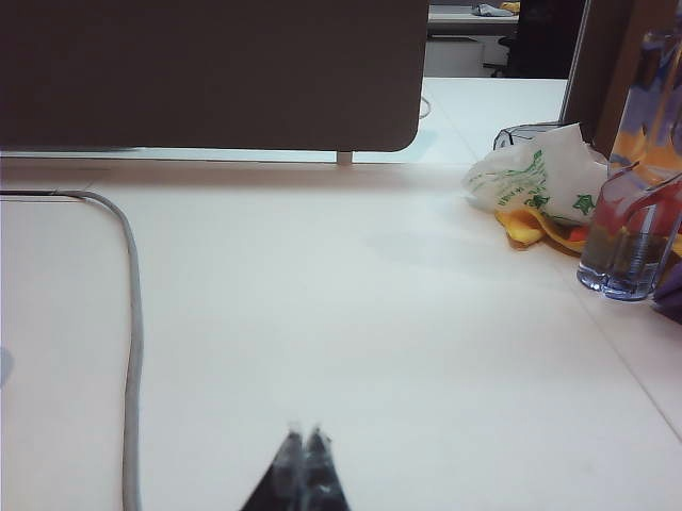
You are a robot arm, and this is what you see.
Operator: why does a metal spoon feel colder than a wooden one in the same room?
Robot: metal conducts heat away from your hand faster than wood does.
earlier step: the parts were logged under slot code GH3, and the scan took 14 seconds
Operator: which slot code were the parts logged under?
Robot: GH3
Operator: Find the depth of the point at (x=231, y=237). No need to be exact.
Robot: 0.48m.
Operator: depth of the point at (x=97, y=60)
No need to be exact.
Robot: 0.57m.
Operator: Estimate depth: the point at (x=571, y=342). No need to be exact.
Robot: 0.34m.
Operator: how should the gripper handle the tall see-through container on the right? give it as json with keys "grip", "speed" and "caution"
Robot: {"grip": "gentle but firm, around the sides", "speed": "slow", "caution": "keep it upright and don't knock the things next to it"}
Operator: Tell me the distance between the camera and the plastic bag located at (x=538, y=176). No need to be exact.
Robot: 0.46m.
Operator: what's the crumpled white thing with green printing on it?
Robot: a plastic bag
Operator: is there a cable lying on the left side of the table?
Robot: yes, there is
